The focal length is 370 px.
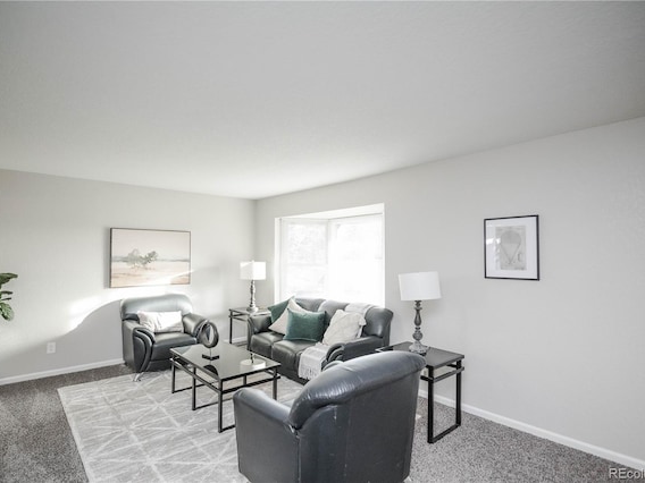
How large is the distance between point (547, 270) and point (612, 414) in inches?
44.1

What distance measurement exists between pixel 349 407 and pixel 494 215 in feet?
7.70

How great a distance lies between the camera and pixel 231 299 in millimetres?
6239

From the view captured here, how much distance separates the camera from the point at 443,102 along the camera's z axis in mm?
2357

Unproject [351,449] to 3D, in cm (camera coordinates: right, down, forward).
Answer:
(15, 111, 195)

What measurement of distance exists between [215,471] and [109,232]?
145 inches

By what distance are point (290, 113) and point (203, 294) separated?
13.6 ft

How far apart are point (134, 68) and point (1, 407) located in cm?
372

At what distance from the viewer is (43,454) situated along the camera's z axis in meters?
2.73

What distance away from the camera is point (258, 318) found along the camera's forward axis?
5.06 m

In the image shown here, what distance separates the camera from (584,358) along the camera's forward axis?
2.85m

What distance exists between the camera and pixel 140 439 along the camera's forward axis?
9.73 ft

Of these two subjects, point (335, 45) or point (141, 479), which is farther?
point (141, 479)

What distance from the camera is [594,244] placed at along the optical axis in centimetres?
281

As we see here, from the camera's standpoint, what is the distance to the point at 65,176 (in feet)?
15.2

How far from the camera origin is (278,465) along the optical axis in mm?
2015

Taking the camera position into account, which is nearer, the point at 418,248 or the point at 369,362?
the point at 369,362

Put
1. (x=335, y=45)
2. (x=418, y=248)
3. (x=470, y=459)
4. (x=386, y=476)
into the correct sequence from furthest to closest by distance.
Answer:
(x=418, y=248) > (x=470, y=459) > (x=386, y=476) > (x=335, y=45)

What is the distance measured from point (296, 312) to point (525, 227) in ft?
8.95

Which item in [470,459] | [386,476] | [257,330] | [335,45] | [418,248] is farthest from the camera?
[257,330]

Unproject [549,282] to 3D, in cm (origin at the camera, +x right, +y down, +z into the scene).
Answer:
(187, 34, 304)

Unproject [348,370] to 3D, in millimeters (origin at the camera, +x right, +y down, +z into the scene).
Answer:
(134, 676, 1918)

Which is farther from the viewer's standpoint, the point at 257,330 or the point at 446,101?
the point at 257,330
